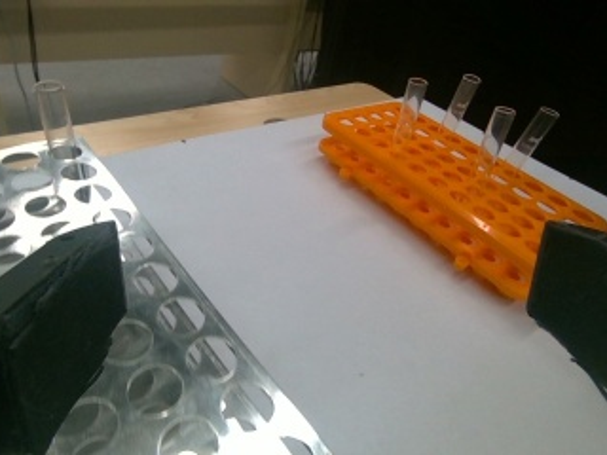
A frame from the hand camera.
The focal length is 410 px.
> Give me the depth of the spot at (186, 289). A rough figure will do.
18 cm
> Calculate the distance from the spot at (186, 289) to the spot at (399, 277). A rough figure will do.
19 cm
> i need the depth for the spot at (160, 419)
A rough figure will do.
13 cm
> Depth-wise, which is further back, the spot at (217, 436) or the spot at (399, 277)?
the spot at (399, 277)
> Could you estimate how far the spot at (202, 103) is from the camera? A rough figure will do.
202 cm
